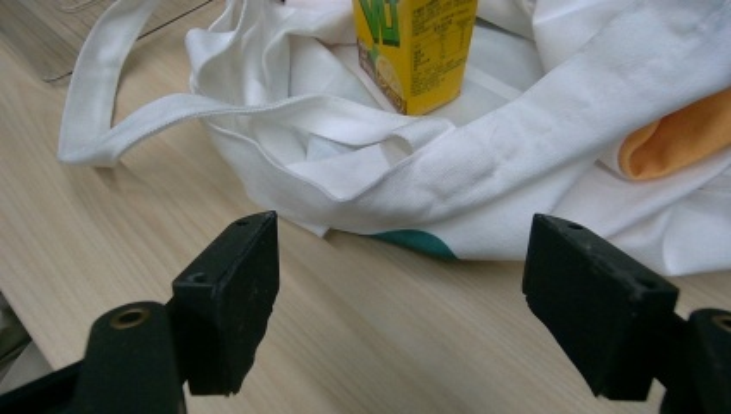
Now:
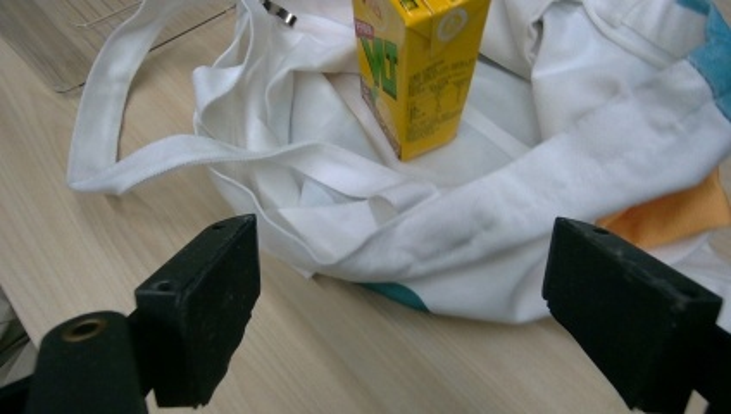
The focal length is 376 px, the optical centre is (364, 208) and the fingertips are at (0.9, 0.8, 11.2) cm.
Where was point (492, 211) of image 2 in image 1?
[512, 139]
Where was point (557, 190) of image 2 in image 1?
[580, 110]
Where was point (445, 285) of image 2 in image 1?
[469, 225]
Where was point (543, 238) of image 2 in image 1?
[570, 163]
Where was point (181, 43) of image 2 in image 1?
[171, 31]
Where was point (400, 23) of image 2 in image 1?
out of view
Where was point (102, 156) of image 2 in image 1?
[94, 134]
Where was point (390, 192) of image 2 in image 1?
[403, 129]
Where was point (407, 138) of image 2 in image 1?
[412, 91]
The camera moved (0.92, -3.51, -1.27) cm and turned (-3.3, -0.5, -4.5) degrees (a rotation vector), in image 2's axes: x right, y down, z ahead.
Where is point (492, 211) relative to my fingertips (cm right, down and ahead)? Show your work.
Match in image 1: (512, 139)
Lens distortion: small
With the camera's turn undone = (512, 139) rotated by (3.3, 0.5, 4.5) degrees = (523, 128)
Parallax in y = 128 − 211 = -83 px
Pixels from centre = 128 − 208 = -80 px
Depth = (focal length × move down − pixels from centre × move ahead) / parallax = (376 × (-3.51) − (-80) × (-1.27)) / (-83) = (-1319.76 − 101.6) / (-83) = -1421.36 / (-83) = 17.1 cm
Right of the camera = (x − centre x) × depth / focal length = (492 − 364) × 17.1 / 376 = 5.8 cm
Down from the camera = (y − centre y) × depth / focal length = (211 − 208) × 17.1 / 376 = 0.1 cm
Offset = (right, down, depth) − fingertips = (5.8, 0.1, 17.1) − (0.9, 0.8, 11.2) = (4.9, -0.7, 5.9) cm
Between the fingers? no
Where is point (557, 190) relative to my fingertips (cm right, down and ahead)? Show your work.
Match in image 1: (580, 110)
Lens distortion: small
With the camera's turn undone = (580, 110) rotated by (3.3, 0.5, 4.5) degrees = (596, 104)
Parallax in y = 104 − 190 = -86 px
Pixels from centre = 104 − 208 = -104 px
Depth = (focal length × move down − pixels from centre × move ahead) / parallax = (376 × (-3.51) − (-104) × (-1.27)) / (-86) = (-1319.76 − 132.08) / (-86) = -1451.84 / (-86) = 16.9 cm
Right of the camera = (x − centre x) × depth / focal length = (557 − 364) × 16.9 / 376 = 8.7 cm
Down from the camera = (y − centre y) × depth / focal length = (190 − 208) × 16.9 / 376 = -0.8 cm
Offset = (right, down, depth) − fingertips = (8.7, -0.8, 16.9) − (0.9, 0.8, 11.2) = (7.8, -1.6, 5.7) cm
Between the fingers? no
